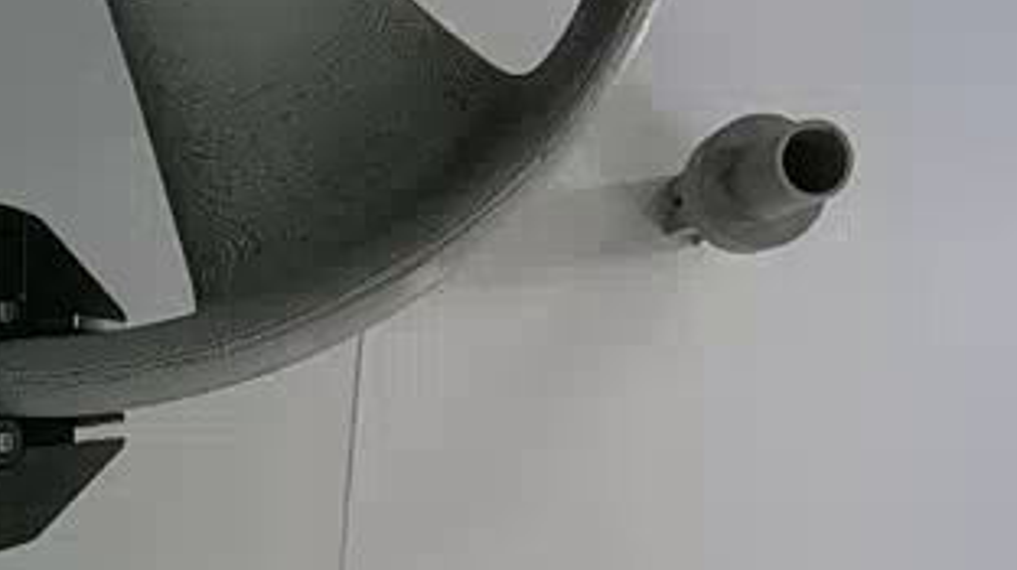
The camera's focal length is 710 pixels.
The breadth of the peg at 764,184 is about 70 mm.
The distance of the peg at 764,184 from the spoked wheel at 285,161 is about 269 mm.
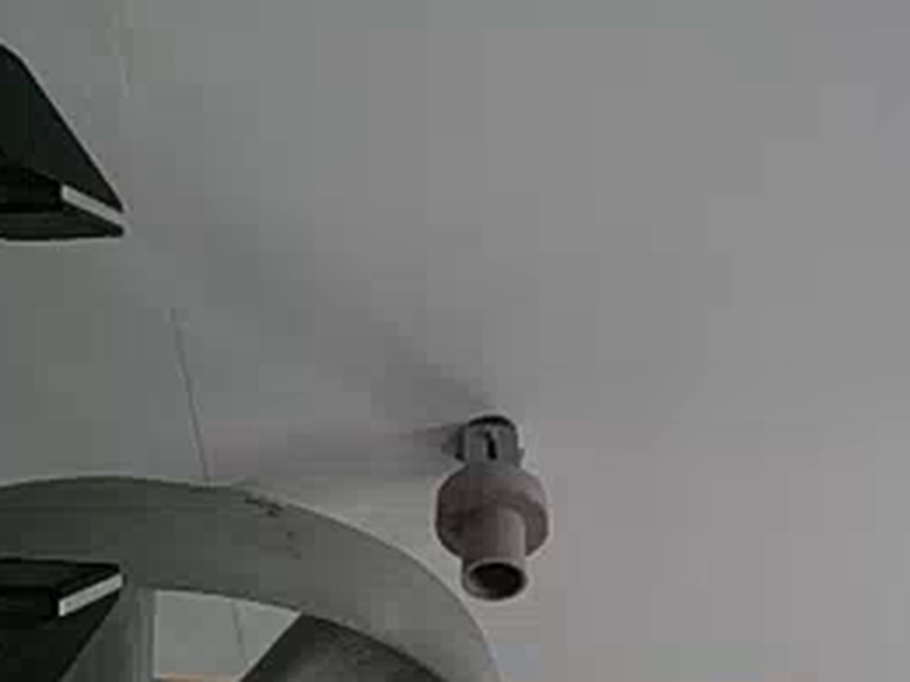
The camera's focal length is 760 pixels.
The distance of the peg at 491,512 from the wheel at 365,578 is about 198 mm.
